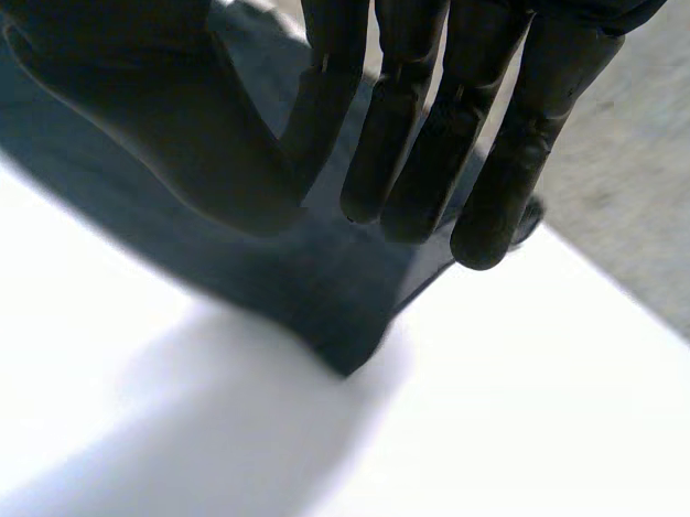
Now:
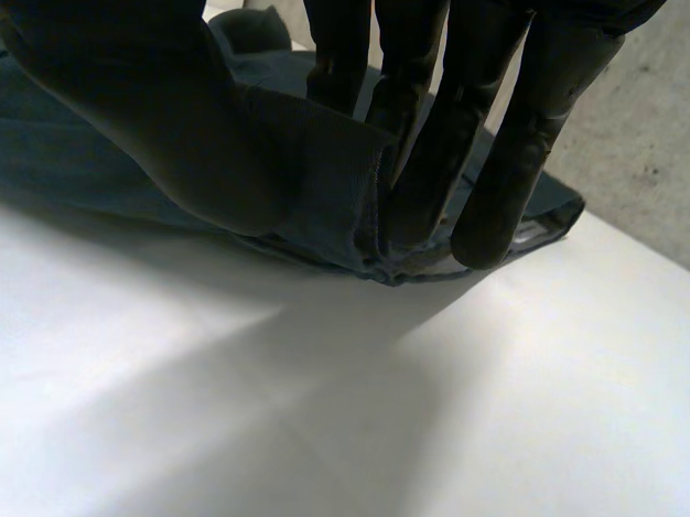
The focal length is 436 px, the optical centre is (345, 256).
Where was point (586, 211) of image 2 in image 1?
[544, 221]
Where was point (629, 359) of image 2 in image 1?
[548, 355]
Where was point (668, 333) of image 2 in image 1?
[584, 337]
